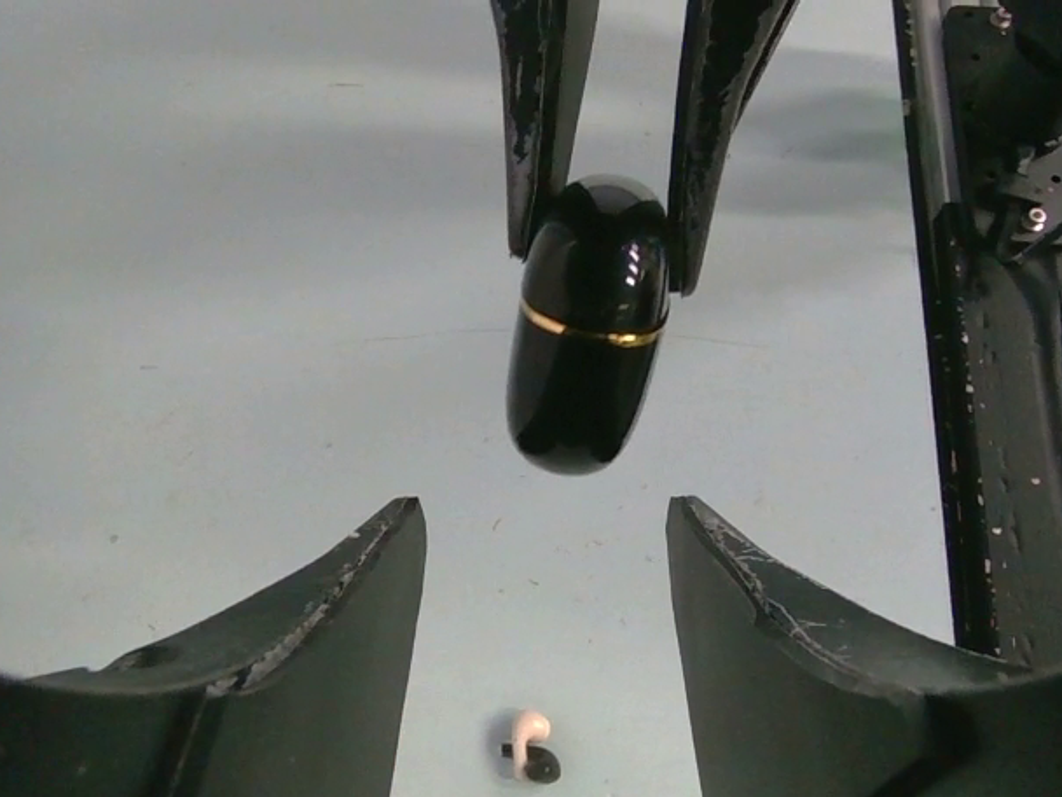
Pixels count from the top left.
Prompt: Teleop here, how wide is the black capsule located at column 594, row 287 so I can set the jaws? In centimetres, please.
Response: 2.1 cm.

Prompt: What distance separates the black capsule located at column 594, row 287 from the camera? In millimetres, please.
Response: 110 mm.

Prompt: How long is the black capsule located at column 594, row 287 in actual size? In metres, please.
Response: 0.048 m.

